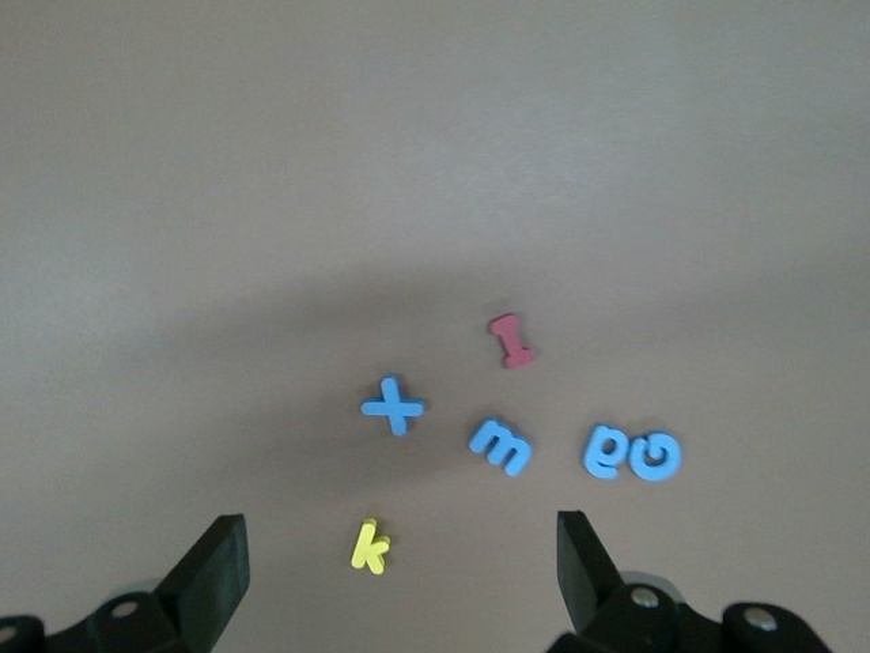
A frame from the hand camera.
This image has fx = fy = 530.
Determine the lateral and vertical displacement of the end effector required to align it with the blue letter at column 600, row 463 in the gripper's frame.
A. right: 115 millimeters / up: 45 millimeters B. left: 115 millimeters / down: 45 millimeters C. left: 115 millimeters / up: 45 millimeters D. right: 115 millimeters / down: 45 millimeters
D.
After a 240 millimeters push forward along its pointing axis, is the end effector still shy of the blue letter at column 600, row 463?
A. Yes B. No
B.
